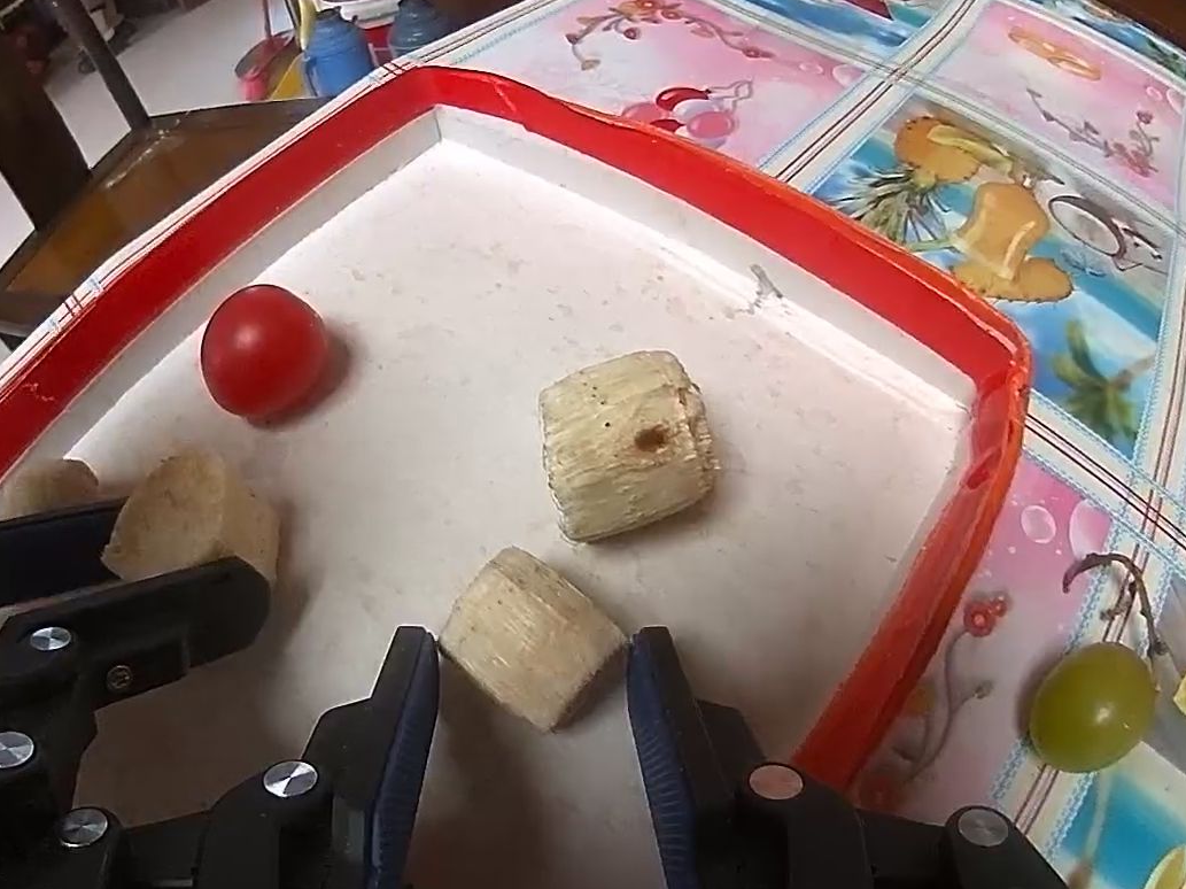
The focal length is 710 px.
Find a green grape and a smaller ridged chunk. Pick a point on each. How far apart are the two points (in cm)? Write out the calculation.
Green grape: pixel (1094, 709), depth ≈ 9.1 cm
Smaller ridged chunk: pixel (532, 657), depth ≈ 10.9 cm
Offset in the image plane ≈ 10.3 cm
Depth offset = 10.9 - 9.1 = 1.8 cm
Distance = √(offset in the image plane² + depth offset²) = √(10.3² + 1.8²) = 10.5 cm
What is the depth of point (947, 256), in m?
0.173
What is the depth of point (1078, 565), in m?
0.122
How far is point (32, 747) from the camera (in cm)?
6.5
